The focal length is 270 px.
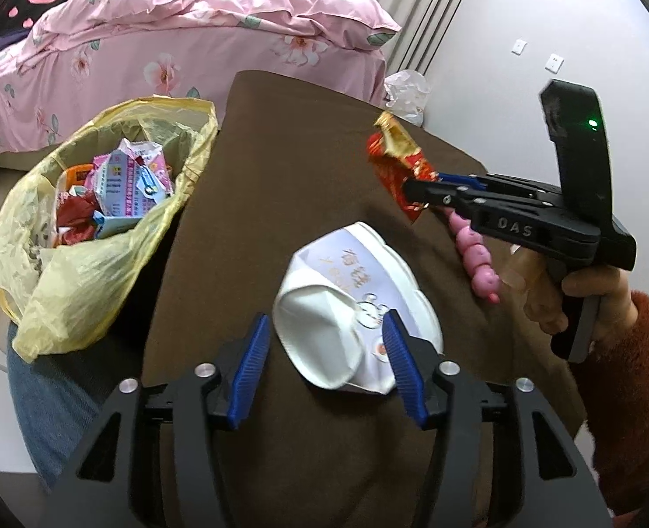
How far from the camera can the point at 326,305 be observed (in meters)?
0.123

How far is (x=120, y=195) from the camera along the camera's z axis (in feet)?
0.533

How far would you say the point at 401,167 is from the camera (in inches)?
7.22

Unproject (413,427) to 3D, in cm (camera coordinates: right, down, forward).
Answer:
(5.4, 10.0, 13.6)

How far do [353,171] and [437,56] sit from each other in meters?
2.204

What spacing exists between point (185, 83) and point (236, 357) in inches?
24.57

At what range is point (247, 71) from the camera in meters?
0.348

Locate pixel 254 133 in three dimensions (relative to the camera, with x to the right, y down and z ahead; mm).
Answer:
(-70, -130, 240)

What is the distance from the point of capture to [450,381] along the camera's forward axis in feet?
0.221

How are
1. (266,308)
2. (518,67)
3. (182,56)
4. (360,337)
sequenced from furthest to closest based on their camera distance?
(518,67) > (182,56) > (266,308) > (360,337)

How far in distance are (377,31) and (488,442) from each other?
585mm

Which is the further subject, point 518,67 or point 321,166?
point 518,67

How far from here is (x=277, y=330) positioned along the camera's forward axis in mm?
135

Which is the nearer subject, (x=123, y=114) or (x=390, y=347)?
(x=390, y=347)

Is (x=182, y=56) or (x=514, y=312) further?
(x=182, y=56)

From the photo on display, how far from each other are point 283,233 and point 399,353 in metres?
0.118

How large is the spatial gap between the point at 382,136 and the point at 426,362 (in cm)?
16.5

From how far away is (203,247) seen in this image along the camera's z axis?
0.505 feet

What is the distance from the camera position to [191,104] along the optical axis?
234 mm

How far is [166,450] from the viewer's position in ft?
0.285

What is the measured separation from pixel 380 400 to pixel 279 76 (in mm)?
471

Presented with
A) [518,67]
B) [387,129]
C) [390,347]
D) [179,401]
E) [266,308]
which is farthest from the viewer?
[518,67]

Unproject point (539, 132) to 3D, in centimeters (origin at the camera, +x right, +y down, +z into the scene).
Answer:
(86.6, -51.8, 72.0)
